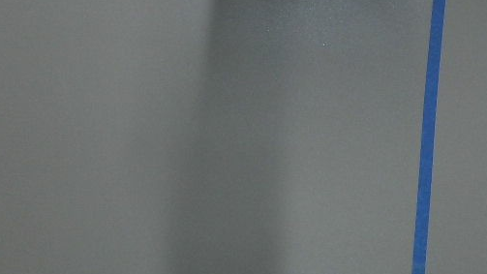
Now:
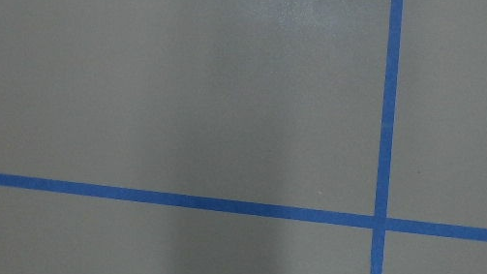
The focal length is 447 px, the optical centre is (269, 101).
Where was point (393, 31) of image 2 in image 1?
[425, 161]
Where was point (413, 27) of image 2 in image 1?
[447, 157]
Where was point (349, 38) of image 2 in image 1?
[377, 168]
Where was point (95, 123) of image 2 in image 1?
[108, 259]
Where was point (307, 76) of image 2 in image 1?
[333, 209]
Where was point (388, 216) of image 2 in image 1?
out of view
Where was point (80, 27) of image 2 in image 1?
[90, 153]
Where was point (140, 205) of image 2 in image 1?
out of view
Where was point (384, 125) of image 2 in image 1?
[416, 264]
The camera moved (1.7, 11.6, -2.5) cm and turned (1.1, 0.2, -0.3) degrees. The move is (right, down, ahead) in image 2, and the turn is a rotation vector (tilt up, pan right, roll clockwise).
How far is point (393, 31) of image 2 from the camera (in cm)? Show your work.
In image 1: (425, 161)
Lens distortion: small
Without the rotation = (425, 161) rotated by (-1.1, -0.2, 0.3) degrees = (423, 170)
Disparity in y = 170 − 31 = 139 px
Pixels from centre = 170 − 101 = 69 px
Depth = (focal length × move down − pixels from centre × move ahead) ÷ disparity = (447 × 11.6 − 69 × (-2.5)) ÷ 139 = (5185.2 − (-172.5)) ÷ 139 = 5357.7 ÷ 139 = 38.5 cm
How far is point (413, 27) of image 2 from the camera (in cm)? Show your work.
In image 1: (447, 157)
Lens distortion: small
Without the rotation = (447, 157) rotated by (-1.1, -0.2, 0.3) degrees = (445, 167)
Disparity in y = 167 − 27 = 140 px
Pixels from centre = 167 − 101 = 66 px
Depth = (focal length × move down − pixels from centre × move ahead) ÷ disparity = (447 × 11.6 − 66 × (-2.5)) ÷ 140 = (5185.2 − (-165)) ÷ 140 = 5350.2 ÷ 140 = 38.2 cm
